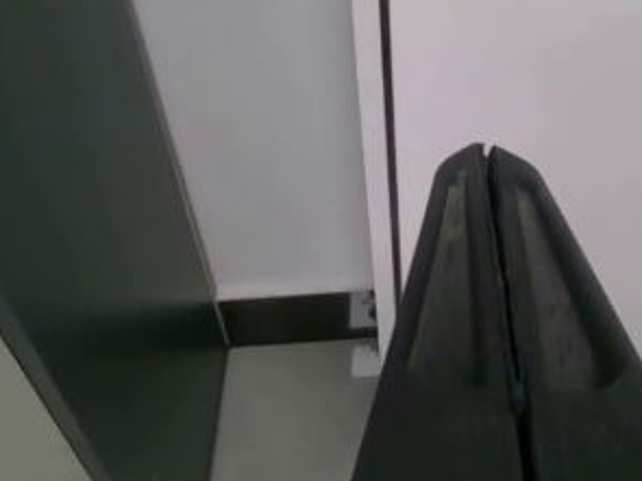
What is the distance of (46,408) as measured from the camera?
0.41m

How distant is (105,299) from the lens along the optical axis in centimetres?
46.8

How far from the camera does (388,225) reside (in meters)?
0.31

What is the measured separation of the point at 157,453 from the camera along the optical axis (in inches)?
21.94

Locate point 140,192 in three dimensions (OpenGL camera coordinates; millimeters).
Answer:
(-125, 35, -534)

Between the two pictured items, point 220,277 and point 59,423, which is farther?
point 220,277

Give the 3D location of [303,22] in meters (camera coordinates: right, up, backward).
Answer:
(-0.012, 0.161, -0.532)

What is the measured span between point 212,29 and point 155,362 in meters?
0.25

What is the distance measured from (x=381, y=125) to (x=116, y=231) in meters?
0.27

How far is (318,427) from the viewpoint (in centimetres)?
71.6

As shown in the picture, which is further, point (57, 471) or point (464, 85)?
point (57, 471)

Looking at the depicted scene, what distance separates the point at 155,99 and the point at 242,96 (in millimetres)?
65

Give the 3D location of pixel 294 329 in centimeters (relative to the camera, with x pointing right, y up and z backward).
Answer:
(-2.4, -9.2, -76.6)

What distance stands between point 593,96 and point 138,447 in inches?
15.46

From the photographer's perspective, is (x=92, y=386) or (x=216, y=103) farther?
(x=216, y=103)

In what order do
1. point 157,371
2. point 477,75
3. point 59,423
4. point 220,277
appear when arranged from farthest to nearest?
point 220,277
point 157,371
point 59,423
point 477,75

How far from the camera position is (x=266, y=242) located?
2.277 feet

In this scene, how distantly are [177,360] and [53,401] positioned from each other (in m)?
0.20

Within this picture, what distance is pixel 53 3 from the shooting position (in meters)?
0.41

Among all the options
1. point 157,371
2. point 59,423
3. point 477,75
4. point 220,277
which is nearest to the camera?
point 477,75

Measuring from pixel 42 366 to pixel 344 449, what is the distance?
0.38 m

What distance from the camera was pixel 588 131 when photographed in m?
0.27

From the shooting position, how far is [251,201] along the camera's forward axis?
2.158 ft
